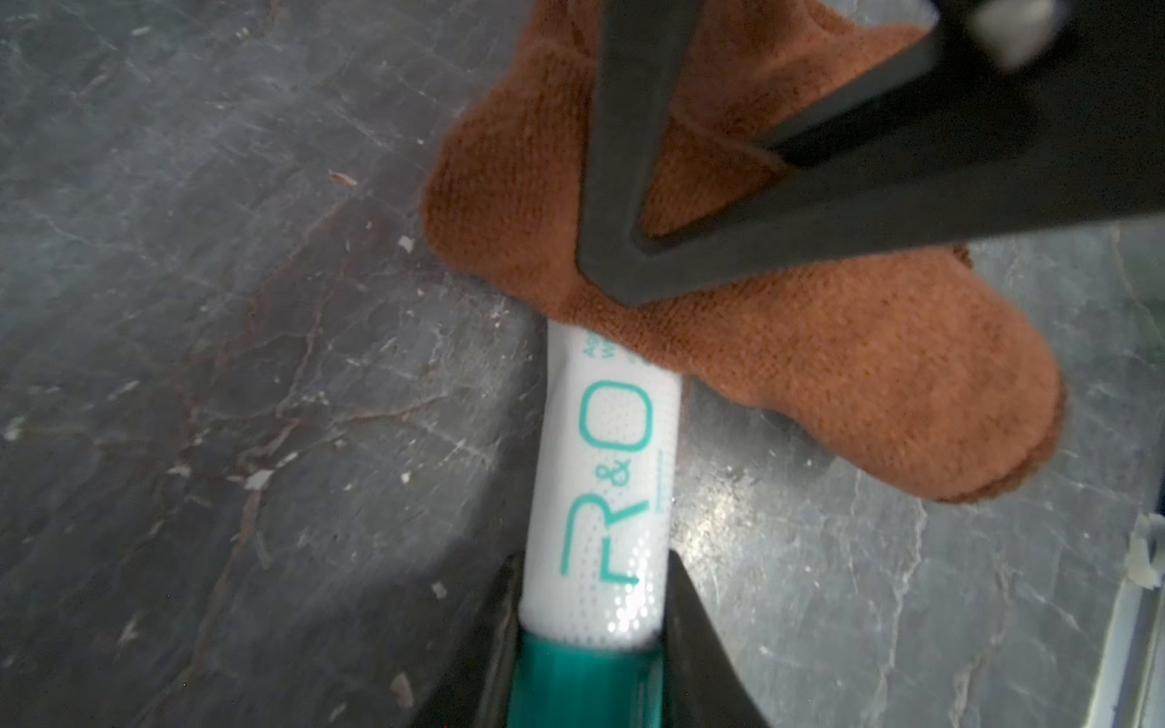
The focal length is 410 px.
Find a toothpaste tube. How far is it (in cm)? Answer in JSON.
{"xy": [588, 673], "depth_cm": 6.9}
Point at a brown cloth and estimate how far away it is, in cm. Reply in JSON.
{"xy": [880, 347], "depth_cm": 7.9}
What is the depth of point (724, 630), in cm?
10.4
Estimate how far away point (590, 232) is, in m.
0.08
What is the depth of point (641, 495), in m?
0.08
